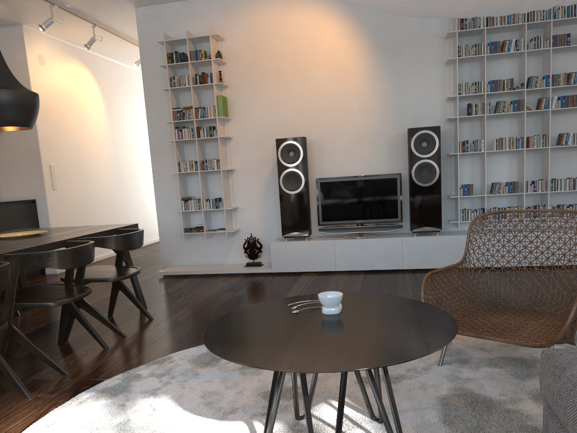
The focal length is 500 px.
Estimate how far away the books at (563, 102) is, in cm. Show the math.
Opposite edges: (553, 104), (572, 103)
Actual size ~ 17.2 cm
Size in the image = sqrt((572 - 553)**2 + (104 - 103)**2) = 19 px
Depth = focal length * actual size / size in the image = 500 * 17.2 / 19 = 452.6 cm
